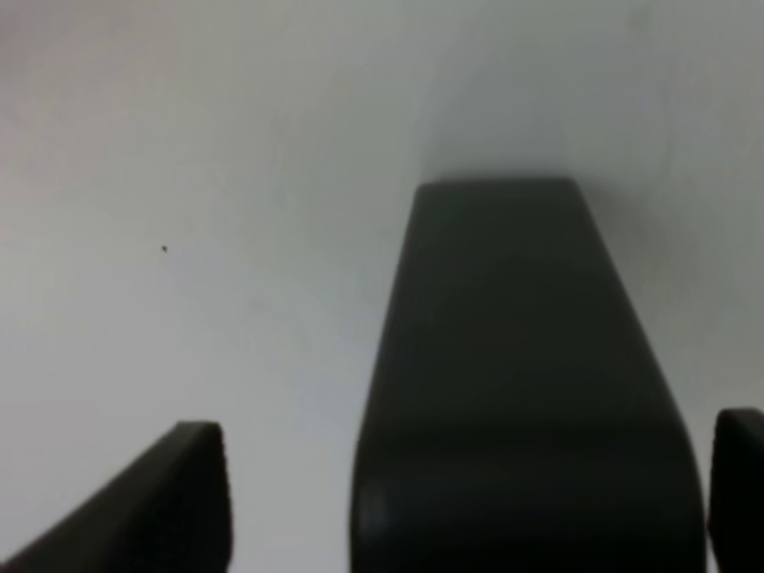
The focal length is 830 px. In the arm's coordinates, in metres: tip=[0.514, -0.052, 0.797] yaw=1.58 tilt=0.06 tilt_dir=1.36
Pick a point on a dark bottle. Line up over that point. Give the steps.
Dark bottle: at (517, 368)
Going straight down, the gripper lands at: (445, 281)
Gap right in the image: about 0.002 m
Gap up in the image: about 0.028 m (measured parallel to the ground, though from here the point appears below the landing spot)
Image right, in the arm's axes = (cos(yaw), sin(yaw)) = (cos(1.58), sin(1.58)) = (-0.009, 1.000)
Image up, in the arm's axes = (-sin(yaw), cos(yaw)) = (-1.000, -0.009)
Move = gap right * image right + gap up * image up = 0.002 * (-0.009, 1.000) + 0.028 * (-1.000, -0.009) = (-0.028, 0.002) m
Target = tip + move = (0.514, -0.052) + (-0.028, 0.002) = (0.486, -0.050) m
Distance to move = sqrt((-0.028)^2 + 0.002^2) = 0.028 m
Already lined up (within 0.02 m)? 0.028 >= 0.02, so no
